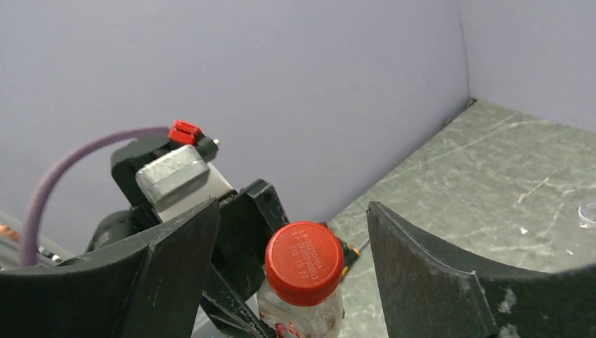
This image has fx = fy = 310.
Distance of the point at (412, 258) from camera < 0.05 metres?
no
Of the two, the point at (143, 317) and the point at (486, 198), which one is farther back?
the point at (486, 198)
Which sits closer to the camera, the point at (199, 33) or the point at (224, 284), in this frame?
the point at (224, 284)
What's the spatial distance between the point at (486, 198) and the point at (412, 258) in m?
approximately 0.66 metres
